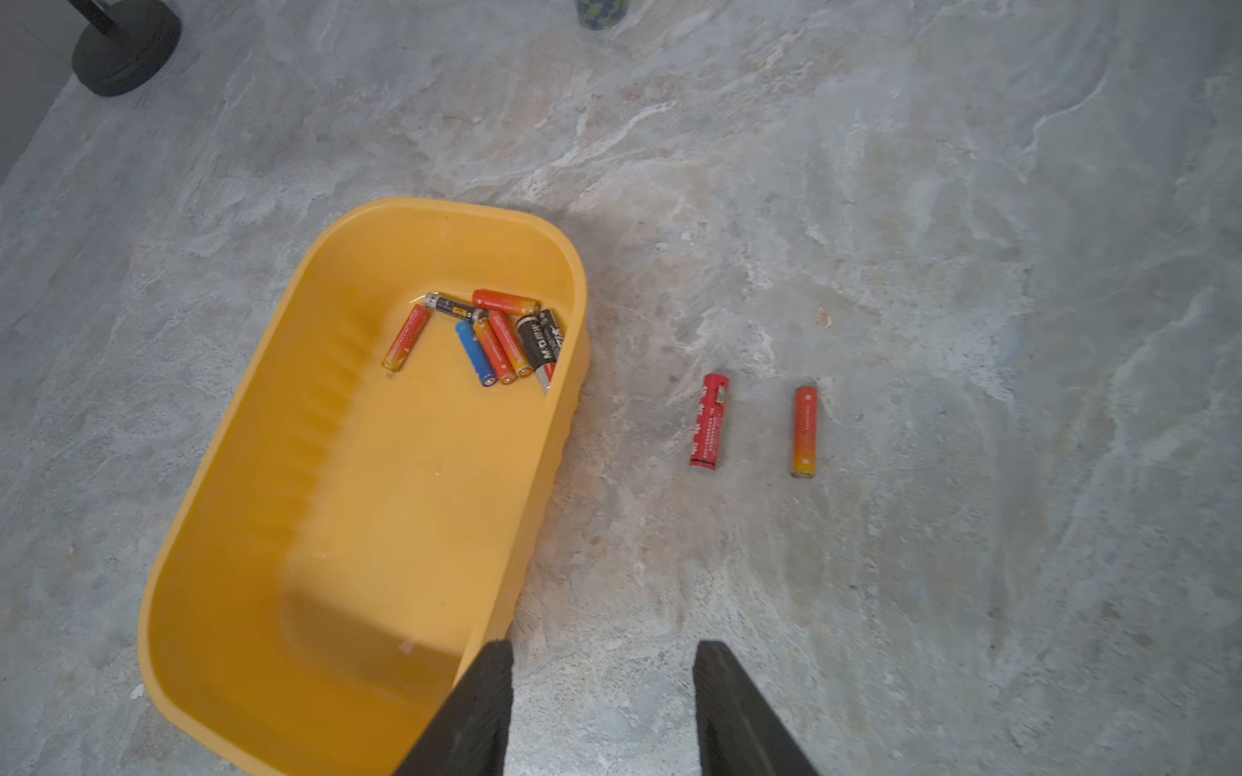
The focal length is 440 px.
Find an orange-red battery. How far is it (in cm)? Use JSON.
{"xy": [803, 431], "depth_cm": 22.1}
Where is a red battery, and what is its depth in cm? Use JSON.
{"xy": [709, 421], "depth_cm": 22.8}
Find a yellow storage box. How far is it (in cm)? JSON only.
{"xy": [376, 538], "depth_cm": 25.7}
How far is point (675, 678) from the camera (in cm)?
21.0
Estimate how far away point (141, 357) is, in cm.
34.5
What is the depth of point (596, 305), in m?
0.275
